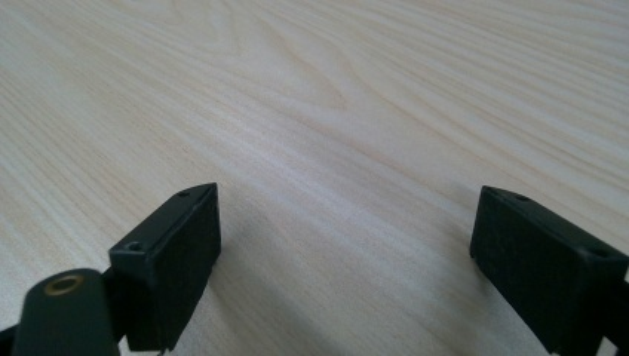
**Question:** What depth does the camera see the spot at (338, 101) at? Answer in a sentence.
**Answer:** The camera sees the spot at (338, 101) at a depth of 13.4 cm.

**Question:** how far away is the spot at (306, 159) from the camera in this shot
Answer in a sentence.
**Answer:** Seen from the camera, the spot at (306, 159) lies at a depth of 12.0 cm.

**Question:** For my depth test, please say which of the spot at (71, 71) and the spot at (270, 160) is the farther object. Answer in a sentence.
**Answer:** Of the spot at (71, 71) and the spot at (270, 160), the more remote from the camera is the spot at (71, 71).

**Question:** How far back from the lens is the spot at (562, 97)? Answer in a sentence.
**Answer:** The spot at (562, 97) has a depth from the camera of 13.5 cm.

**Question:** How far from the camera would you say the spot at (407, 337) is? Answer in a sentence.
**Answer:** The z-distance from the camera to the spot at (407, 337) is 9.2 cm.

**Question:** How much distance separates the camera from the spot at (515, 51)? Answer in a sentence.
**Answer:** The distance from the camera to the spot at (515, 51) is 14.8 cm.

